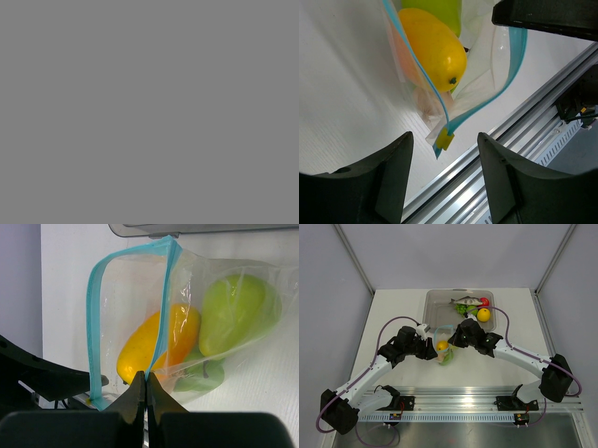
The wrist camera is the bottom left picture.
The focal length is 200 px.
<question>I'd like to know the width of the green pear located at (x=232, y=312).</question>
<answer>approximately 94 mm</answer>
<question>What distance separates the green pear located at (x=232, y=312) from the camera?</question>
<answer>approximately 218 mm</answer>
